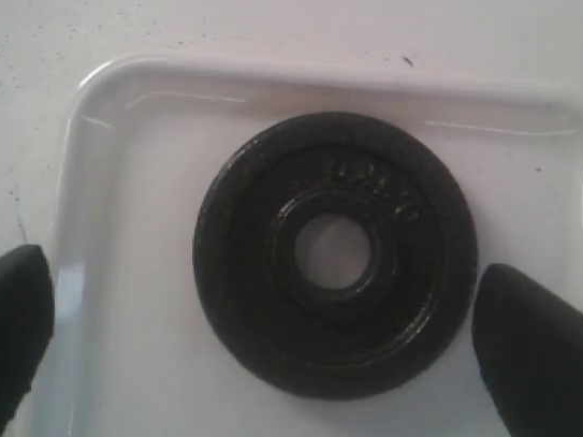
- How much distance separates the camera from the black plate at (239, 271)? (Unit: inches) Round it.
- 6 in
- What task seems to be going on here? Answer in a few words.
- Handling a weight plate in a tray
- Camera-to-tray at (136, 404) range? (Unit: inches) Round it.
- 7 in
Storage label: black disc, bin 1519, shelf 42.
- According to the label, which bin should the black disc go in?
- The black disc should go in bin 1519.
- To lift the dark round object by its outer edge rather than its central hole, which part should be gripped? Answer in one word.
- Rim
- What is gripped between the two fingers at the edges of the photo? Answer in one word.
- Nothing
